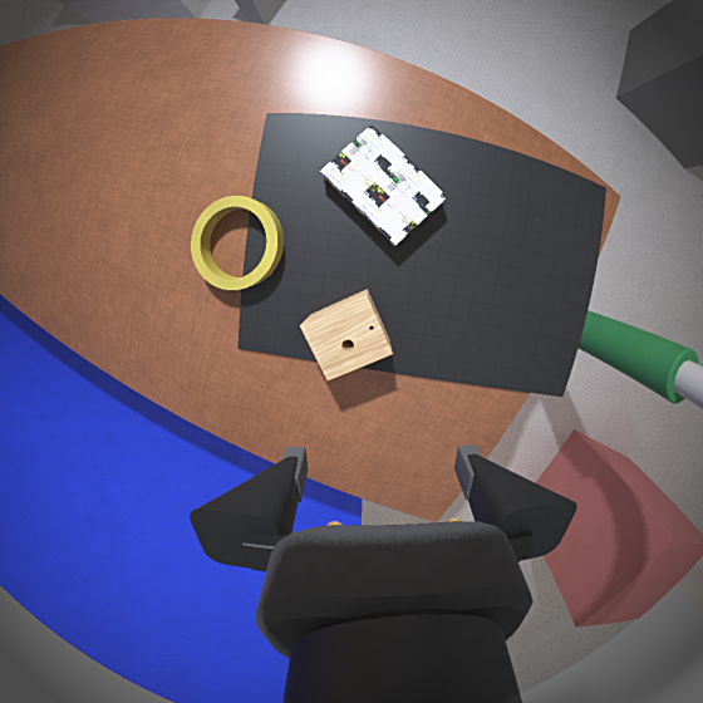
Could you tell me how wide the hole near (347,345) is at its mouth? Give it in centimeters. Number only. 1.1
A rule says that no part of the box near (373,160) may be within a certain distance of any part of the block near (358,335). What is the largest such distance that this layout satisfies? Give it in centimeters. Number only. 5.3
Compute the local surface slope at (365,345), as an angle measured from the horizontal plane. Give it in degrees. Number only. 0
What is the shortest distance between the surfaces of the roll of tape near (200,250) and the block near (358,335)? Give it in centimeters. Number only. 6.2
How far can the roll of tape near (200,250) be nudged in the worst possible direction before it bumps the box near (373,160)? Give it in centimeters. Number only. 6.4
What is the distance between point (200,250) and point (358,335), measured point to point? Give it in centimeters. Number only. 19.1
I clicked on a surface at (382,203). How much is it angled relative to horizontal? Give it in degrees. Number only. 0
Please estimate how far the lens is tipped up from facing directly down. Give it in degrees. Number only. 17
